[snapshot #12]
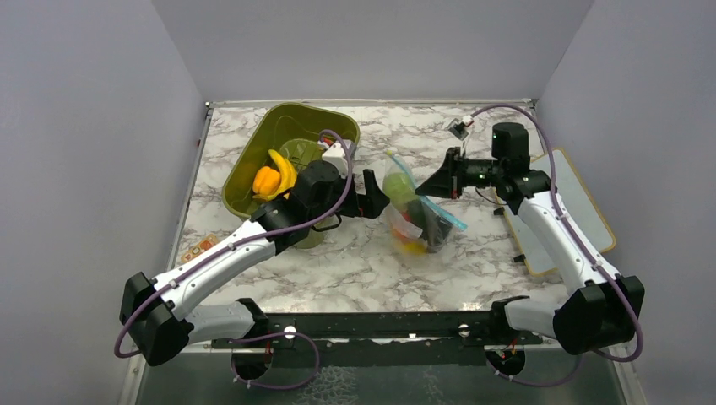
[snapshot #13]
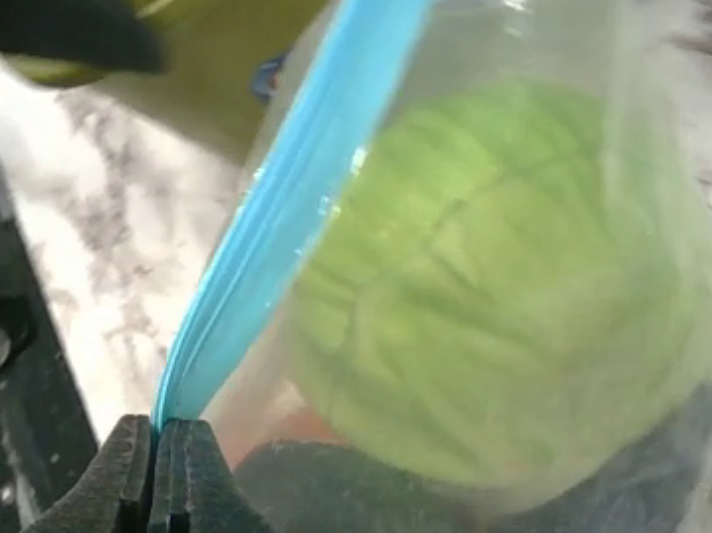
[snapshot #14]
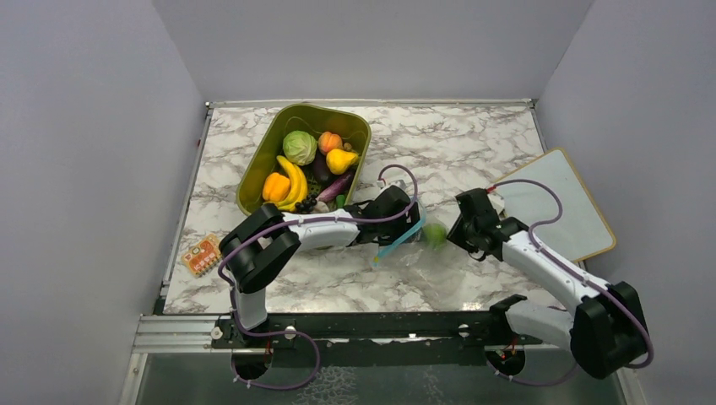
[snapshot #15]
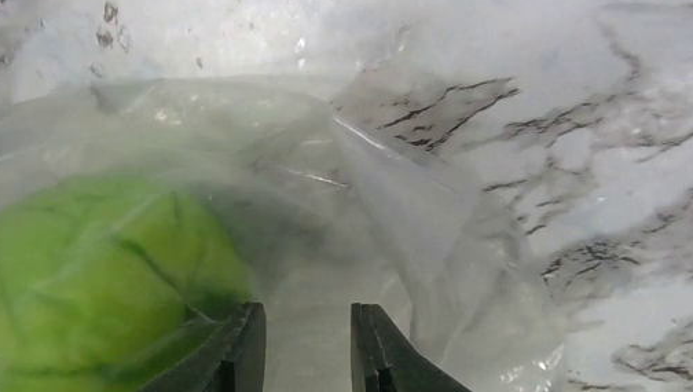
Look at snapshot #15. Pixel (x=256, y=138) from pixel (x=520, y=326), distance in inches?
around 3in

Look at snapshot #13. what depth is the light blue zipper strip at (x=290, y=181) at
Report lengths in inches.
around 5in

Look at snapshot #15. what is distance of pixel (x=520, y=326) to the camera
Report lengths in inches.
around 6in

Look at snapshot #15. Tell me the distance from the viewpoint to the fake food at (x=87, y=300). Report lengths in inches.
around 5in

